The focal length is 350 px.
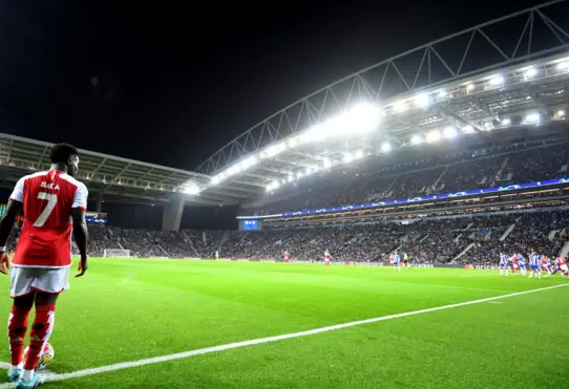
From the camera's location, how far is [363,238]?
54.9 meters

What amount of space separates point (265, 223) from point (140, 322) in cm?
6859

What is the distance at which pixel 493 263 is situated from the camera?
3616 centimetres

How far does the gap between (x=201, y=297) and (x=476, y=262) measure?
36394 millimetres

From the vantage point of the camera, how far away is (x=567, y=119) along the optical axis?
32.4m

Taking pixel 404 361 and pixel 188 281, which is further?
pixel 188 281

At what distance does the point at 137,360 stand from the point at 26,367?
104cm

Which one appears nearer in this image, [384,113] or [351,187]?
[384,113]

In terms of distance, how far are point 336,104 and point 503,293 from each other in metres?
23.8

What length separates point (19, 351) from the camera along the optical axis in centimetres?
303

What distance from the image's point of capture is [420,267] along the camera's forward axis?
1551 inches

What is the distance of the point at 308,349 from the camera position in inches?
167

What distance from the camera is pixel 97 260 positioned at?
35.0 m

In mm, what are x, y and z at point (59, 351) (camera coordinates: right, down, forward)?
(-2504, 1746, 3867)

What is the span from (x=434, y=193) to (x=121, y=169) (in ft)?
142

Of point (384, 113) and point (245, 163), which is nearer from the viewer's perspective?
point (384, 113)

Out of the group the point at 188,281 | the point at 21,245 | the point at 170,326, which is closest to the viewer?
the point at 21,245

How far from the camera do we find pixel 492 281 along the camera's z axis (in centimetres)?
1774

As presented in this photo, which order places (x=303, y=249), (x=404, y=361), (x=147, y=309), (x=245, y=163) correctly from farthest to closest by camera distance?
(x=303, y=249)
(x=245, y=163)
(x=147, y=309)
(x=404, y=361)

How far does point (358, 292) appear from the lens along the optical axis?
1138cm

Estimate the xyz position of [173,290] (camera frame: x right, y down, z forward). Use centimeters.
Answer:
(-332, 288, 1043)

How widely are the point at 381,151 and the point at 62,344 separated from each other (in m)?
39.2

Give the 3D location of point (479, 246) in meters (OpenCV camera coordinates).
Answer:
(22.11, 5.92, 40.36)
